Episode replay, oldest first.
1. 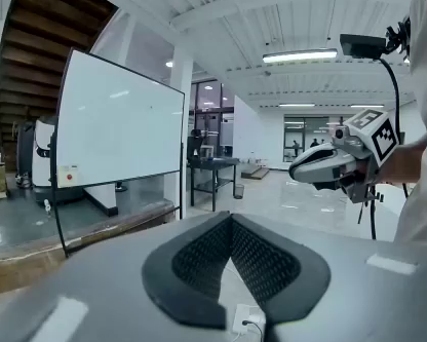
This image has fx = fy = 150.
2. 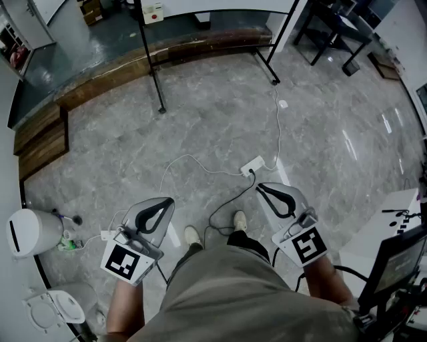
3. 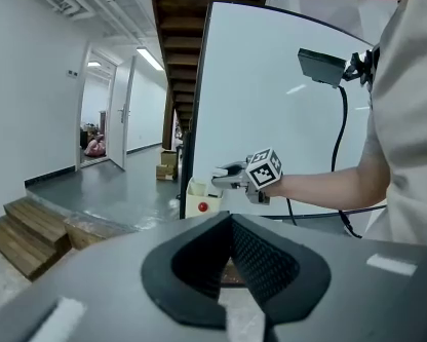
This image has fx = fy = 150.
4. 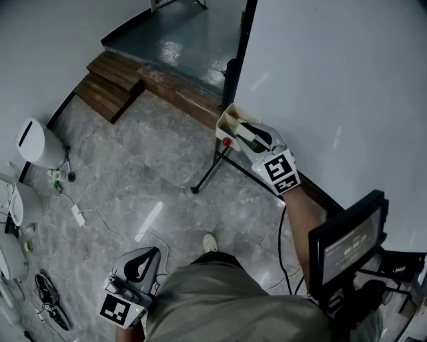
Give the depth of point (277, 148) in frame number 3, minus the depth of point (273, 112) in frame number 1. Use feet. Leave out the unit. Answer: -12.9
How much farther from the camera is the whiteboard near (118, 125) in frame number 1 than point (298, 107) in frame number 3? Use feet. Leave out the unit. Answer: 1.8
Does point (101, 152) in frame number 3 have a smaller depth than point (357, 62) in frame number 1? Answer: Nope
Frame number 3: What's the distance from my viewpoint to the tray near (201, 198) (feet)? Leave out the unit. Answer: 1.6
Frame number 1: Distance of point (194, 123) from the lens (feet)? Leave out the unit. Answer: 16.9
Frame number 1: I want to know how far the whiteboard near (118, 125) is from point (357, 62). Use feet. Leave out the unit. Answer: 13.1
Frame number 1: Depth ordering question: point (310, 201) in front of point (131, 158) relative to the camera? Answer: Nope
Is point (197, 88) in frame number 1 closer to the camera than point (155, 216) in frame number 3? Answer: Nope
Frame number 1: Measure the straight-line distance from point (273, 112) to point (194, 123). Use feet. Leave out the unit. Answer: 8.8
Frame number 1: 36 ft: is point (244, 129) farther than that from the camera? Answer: Nope
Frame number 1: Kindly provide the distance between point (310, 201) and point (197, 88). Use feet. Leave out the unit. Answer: 15.8
